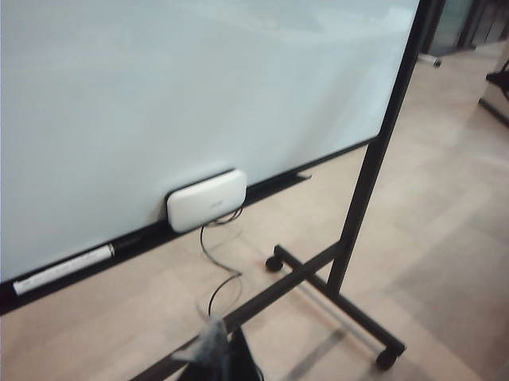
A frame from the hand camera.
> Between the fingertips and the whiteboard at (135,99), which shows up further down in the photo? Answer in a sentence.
In the photo, the fingertips appear further down.
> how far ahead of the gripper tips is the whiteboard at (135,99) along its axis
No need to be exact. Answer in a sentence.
Moving straight along its axis, the tool tip reaches the level of the whiteboard after 33 centimetres.
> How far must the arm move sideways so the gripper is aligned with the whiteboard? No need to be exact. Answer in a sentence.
The sideways correction needed to align the end effector with the whiteboard is 13 centimetres to the left.
